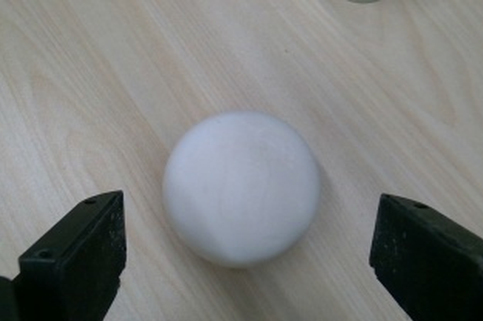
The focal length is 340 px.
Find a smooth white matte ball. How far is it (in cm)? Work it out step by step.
Position in the image: (241, 187)
Edge pixels: (185, 243), (297, 131)
Size in the image = √((297 - 185)² + (243 - 131)²) = 158 px
Physical size ≈ 6.4 cm
Depth = focal length · physical size / size in the image = 340 · 6.4 / 158 = 13.8 cm
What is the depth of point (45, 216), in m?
0.167
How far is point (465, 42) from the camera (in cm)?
18.0
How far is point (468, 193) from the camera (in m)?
0.170
